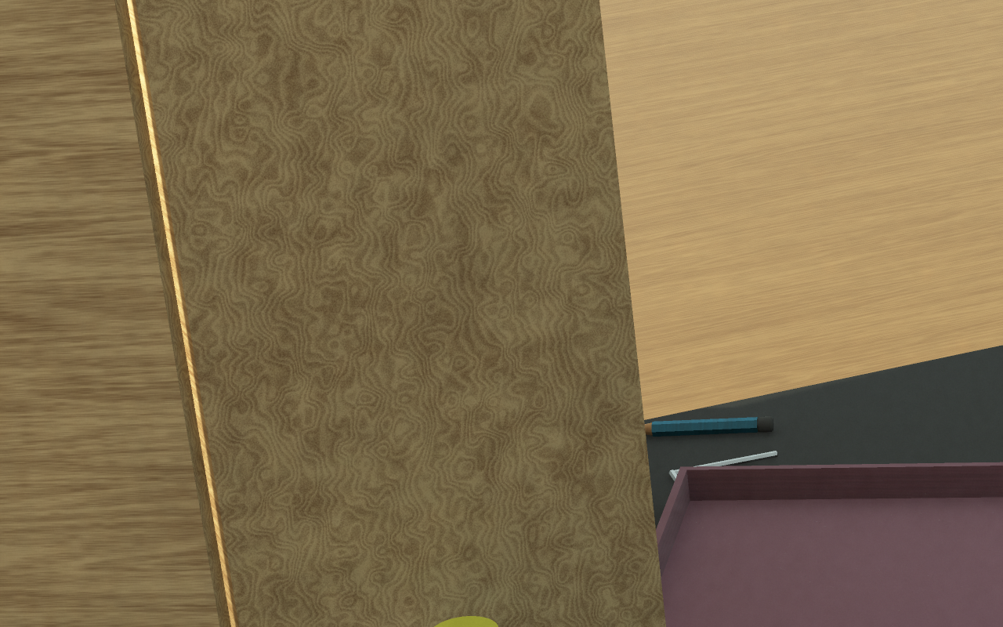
- Compare the depth of the pencil at <710, 426> and the surface at <128, 249>. Which is farther? Answer in a sentence.
- Ranking the pencil at <710, 426> and the surface at <128, 249> by depth, the farther comes out as the pencil at <710, 426>.
- I'd like to know the distance between the pencil at <710, 426> and the surface at <964, 613>. Answer in a sentence.
- The straight-line distance between the pencil at <710, 426> and the surface at <964, 613> is 0.28 m.
- Give the depth of the surface at <668, 408> relative to the camera. Answer in a sentence.
- The z-distance from the camera to the surface at <668, 408> is 3.64 m.
- Please report the distance between the lens and the surface at <964, 613>. Answer in a sentence.
- The depth of the surface at <964, 613> is 1.44 m.
